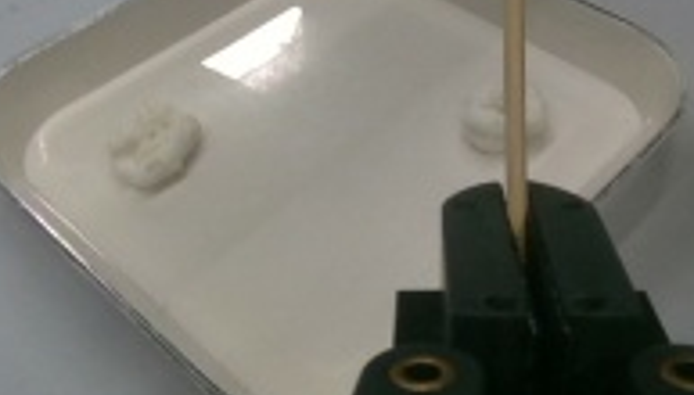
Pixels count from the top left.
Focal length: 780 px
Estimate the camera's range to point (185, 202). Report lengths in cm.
Approx. 20.8 cm.
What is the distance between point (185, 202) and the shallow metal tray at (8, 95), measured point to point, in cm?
Approx. 6.0 cm.
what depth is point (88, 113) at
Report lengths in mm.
Approx. 234 mm.
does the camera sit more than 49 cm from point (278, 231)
No.
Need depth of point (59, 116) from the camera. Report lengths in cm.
Approx. 23.4 cm.
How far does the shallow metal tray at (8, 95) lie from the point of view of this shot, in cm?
Approx. 22.3 cm.
